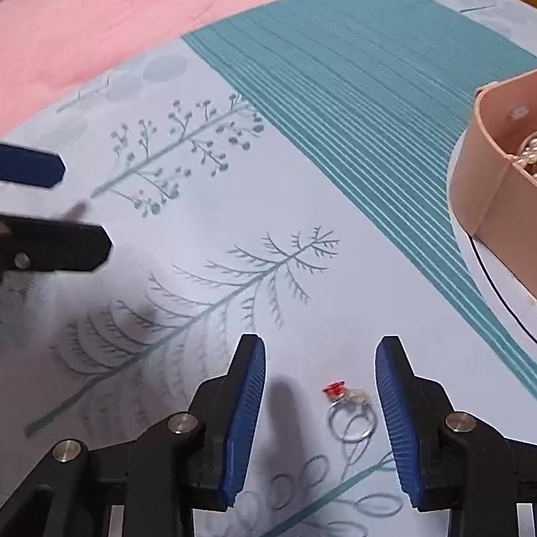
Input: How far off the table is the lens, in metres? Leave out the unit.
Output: 0.140
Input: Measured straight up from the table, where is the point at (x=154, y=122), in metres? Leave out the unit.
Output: 0.000
